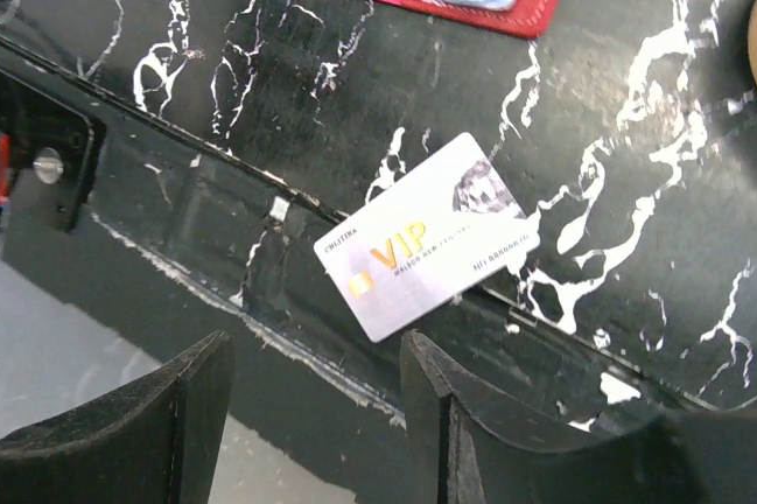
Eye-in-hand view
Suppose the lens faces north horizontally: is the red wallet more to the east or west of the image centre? east
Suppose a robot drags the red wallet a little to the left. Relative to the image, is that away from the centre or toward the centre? toward the centre
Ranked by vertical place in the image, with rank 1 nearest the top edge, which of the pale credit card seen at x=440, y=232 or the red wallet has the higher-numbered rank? the pale credit card
